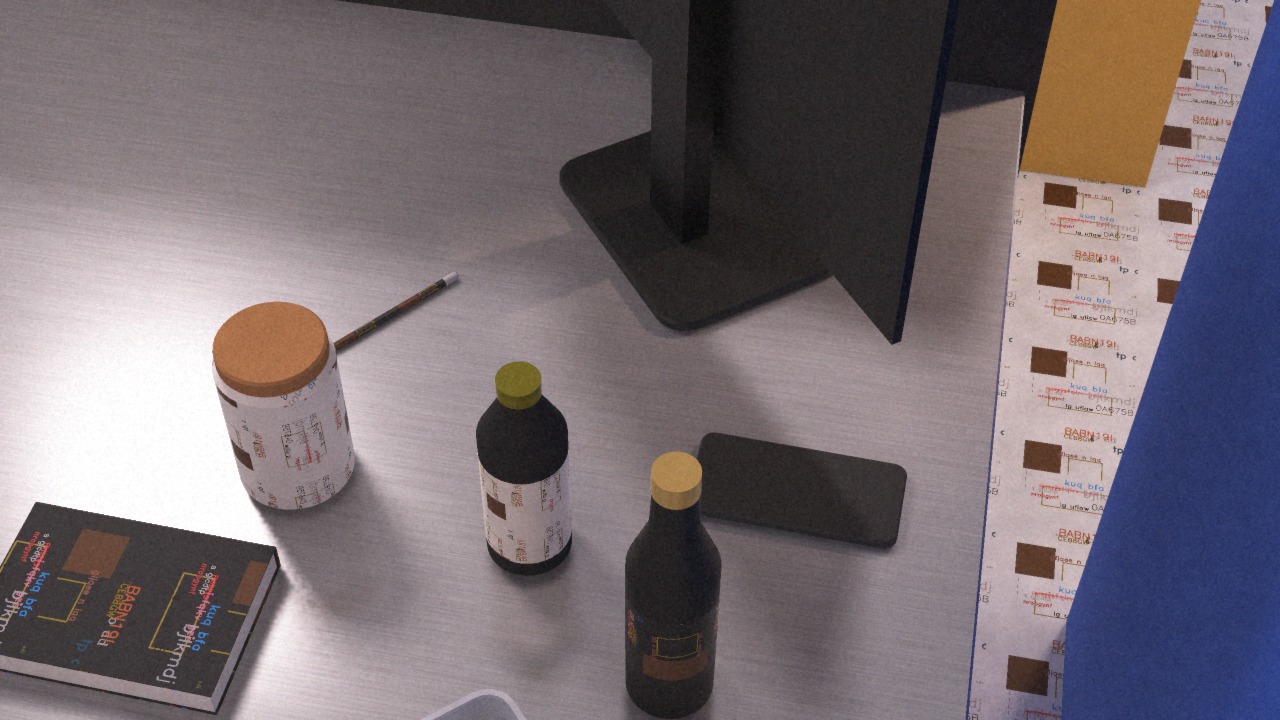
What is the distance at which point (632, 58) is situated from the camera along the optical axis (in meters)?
1.653

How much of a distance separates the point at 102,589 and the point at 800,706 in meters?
0.485

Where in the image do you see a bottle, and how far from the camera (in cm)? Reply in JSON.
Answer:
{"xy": [524, 474], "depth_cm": 118.6}

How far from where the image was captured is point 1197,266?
1700mm

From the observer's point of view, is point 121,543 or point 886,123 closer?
point 886,123

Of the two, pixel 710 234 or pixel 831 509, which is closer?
pixel 831 509

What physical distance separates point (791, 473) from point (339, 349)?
372mm

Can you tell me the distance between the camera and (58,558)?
1.253 meters

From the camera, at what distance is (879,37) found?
1.122m

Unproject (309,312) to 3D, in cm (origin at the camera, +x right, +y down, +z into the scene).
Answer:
(-23.0, -3.3, 124.9)

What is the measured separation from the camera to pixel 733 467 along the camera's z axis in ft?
4.361

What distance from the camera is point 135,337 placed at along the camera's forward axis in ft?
4.667

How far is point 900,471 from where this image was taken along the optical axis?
52.27 inches

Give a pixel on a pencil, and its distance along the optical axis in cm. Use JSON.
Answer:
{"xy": [396, 310], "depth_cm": 143.5}

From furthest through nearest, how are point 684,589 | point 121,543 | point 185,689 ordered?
1. point 121,543
2. point 185,689
3. point 684,589

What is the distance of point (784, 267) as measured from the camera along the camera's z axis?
4.801 ft

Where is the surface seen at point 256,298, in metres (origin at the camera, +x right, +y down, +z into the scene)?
(-0.310, -0.050, 1.451)

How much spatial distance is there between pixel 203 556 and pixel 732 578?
0.372 metres

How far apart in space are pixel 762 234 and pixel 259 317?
17.54 inches
